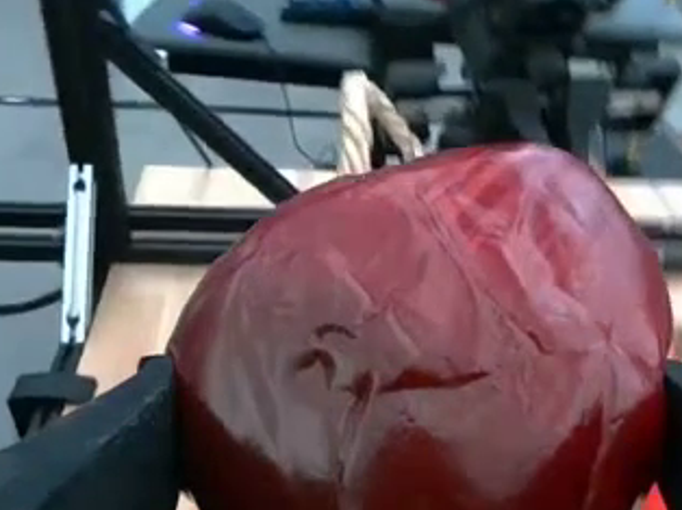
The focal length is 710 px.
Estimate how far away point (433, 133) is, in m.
0.431
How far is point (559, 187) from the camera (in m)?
0.098
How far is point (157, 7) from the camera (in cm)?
103.3
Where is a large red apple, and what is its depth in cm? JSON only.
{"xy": [418, 346], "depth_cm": 8.4}
